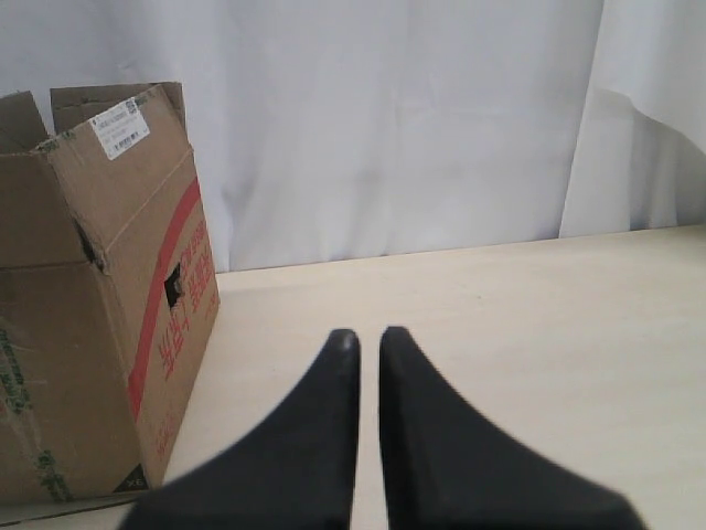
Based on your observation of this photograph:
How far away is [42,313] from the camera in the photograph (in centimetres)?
30.8

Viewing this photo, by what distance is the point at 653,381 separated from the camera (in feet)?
1.548

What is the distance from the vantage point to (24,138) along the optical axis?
19.43 inches

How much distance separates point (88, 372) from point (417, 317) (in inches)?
13.42

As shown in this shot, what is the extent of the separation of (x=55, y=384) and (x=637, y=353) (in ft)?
1.566

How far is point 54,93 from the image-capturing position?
0.525 metres

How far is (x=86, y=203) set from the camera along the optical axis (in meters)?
0.306

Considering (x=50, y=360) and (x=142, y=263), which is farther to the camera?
(x=142, y=263)

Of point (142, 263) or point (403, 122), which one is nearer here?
point (142, 263)

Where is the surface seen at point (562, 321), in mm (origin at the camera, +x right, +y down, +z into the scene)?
(217, 81, 563)

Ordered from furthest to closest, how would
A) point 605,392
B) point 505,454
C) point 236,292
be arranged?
1. point 236,292
2. point 605,392
3. point 505,454

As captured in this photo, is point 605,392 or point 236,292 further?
point 236,292

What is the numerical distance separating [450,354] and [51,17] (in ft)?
1.732

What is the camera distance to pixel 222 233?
685 mm

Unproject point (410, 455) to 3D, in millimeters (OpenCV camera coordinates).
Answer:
(8, 27, 71)

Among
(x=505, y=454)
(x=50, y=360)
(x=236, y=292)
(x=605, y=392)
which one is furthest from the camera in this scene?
(x=236, y=292)

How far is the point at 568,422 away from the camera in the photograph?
43.1 centimetres

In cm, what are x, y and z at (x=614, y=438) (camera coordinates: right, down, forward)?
(19.8, 14.7, 41.3)

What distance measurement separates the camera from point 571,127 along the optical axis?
0.691 m

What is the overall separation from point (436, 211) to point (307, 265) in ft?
0.602

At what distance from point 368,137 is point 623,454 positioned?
1.385 feet

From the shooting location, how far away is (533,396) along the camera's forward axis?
460 millimetres

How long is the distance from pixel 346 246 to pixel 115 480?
409mm
